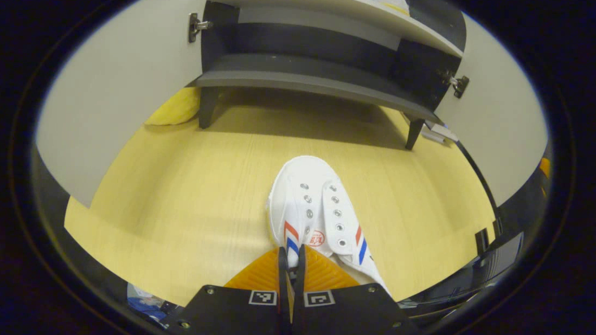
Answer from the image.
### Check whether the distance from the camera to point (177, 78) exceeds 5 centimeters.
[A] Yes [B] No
[A] Yes

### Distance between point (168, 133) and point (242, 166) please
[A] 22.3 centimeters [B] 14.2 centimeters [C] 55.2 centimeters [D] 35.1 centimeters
[B] 14.2 centimeters

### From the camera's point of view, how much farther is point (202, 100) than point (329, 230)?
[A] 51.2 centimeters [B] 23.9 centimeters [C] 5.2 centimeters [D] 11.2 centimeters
[C] 5.2 centimeters

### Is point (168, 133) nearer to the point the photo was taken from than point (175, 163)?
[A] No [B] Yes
[A] No

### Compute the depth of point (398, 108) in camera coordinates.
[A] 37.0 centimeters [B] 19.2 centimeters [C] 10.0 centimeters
[B] 19.2 centimeters

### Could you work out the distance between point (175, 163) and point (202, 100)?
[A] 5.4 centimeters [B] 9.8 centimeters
[B] 9.8 centimeters

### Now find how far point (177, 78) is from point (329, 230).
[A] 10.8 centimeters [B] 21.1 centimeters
[B] 21.1 centimeters

